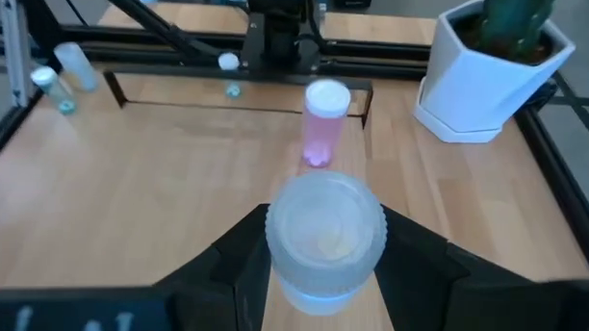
Q1. Please report the distance between the lens and the pink bottle at pixel x=322, y=127. In cm, please. Digits only.
A1. 19.1

Q2. Please report the distance between the lens and pixel x=346, y=269. In cm, please. Digits only.
A2. 7.9

Q3. Please report the distance between the lens and the pale bottle at pixel x=324, y=238. In cm, please. Digits only.
A3. 8.3

Q4. Please report the distance between the lens and pixel x=63, y=40. In cm, please. Digits only.
A4. 49.0

